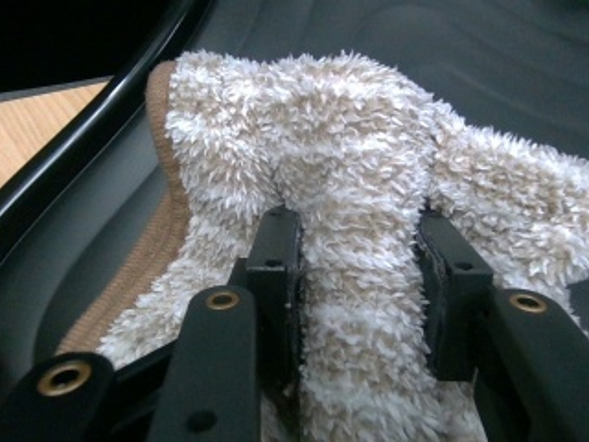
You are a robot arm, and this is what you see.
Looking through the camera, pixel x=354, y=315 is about 88 mm away.
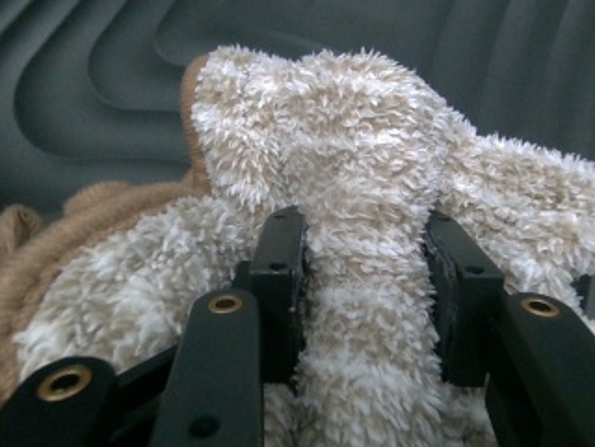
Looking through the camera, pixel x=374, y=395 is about 80 mm away.
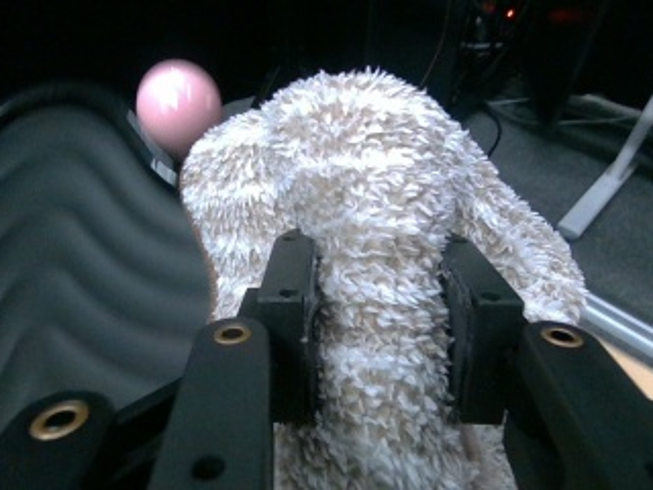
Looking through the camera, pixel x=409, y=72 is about 1410 mm away.
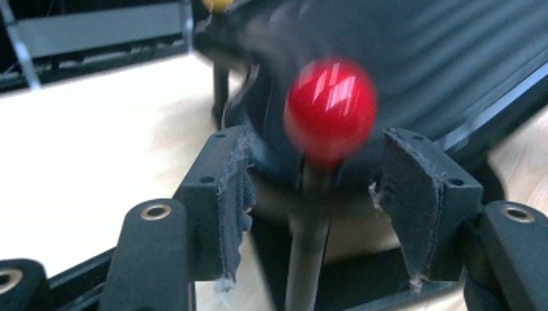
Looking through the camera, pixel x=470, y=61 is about 188 mm away.
